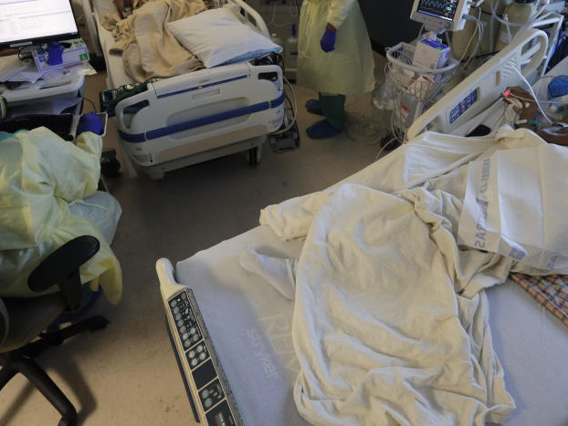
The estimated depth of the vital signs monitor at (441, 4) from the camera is 2.35 m.
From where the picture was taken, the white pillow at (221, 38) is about 2.69 m away.
